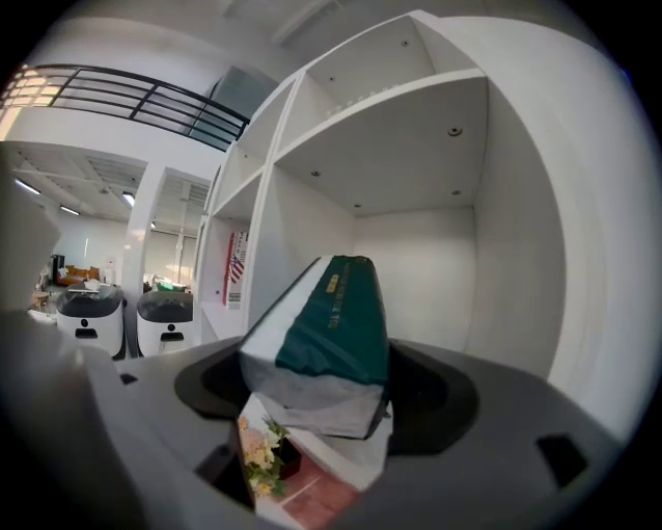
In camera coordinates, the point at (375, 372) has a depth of 7.4 centimeters.
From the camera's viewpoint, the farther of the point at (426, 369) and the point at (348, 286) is the point at (348, 286).
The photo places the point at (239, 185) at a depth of 52.6 centimeters.
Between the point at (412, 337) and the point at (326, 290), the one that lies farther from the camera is the point at (412, 337).
